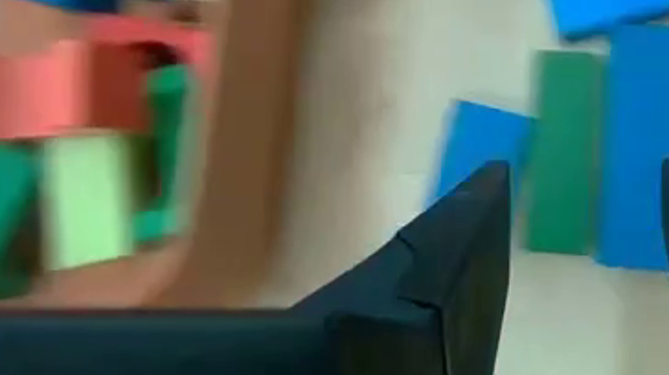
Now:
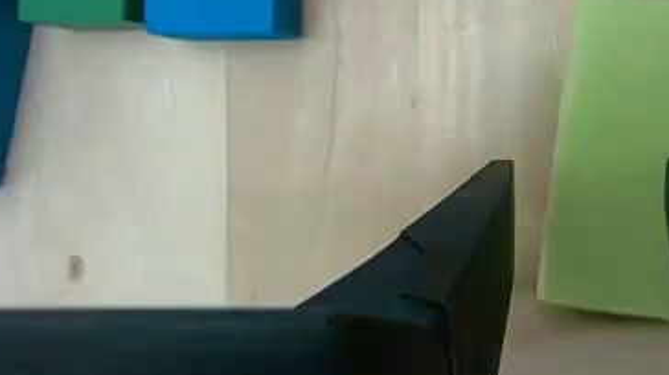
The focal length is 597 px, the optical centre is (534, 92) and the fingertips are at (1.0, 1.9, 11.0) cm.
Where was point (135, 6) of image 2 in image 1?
[592, 243]
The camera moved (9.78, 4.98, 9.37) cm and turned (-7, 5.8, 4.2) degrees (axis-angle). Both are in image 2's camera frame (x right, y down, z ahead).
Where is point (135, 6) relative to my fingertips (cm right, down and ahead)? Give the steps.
Match in image 1: (592, 243)
Lens distortion: small
Without the rotation = (592, 243) rotated by (7, -5.8, -4.2) degrees = (539, 164)
Parallax in x = 539 - 135 = 404 px
Pixels from centre = 539 - 534 = 5 px
Depth = (focal length * move right - pixels from centre * move ahead) / parallax = (597 * 9.78 - 5 * 9.37) / 404 = (5838.66 - 46.85) / 404 = 5791.81 / 404 = 14.3 cm
Right of the camera = (x - centre x) * depth / focal length = (135 - 534) * 14.3 / 597 = -9.6 cm
Down from the camera = (y - centre y) * depth / focal length = (6 - 92) * 14.3 / 597 = -2.1 cm
Offset = (right, down, depth) - fingertips = (-9.6, -2.1, 14.3) - (1.0, 1.9, 11.0) = (-10.6, -4.0, 3.3) cm
Would closing now pinch that exact spot? no
